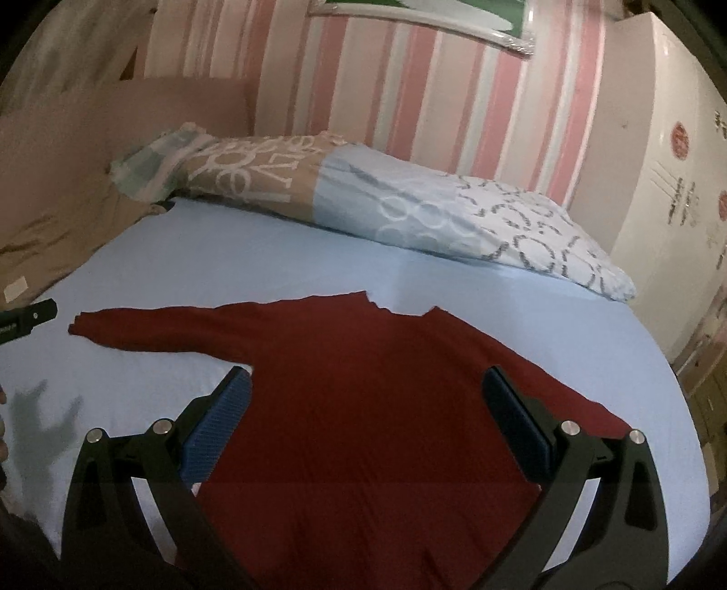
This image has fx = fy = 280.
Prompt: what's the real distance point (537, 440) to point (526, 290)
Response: 28.6 inches

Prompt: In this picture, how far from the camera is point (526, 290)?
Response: 26.6 inches

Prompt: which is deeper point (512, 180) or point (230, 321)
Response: Point (512, 180)

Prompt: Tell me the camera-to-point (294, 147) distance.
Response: 36.1 inches

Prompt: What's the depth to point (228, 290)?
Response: 19.4 inches

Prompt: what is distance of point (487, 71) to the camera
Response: 43.8 inches

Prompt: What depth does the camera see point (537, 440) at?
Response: 2.6 inches

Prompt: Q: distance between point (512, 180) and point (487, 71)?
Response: 27.3 inches

